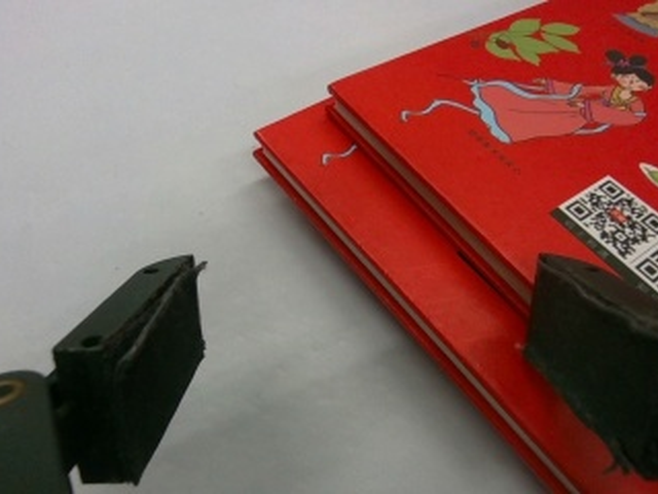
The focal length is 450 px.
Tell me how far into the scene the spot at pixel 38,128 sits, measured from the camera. roughly 17.0 centimeters
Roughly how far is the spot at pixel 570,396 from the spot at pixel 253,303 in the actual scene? roughly 8.8 centimeters
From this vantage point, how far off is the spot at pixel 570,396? roughly 7.9 centimeters
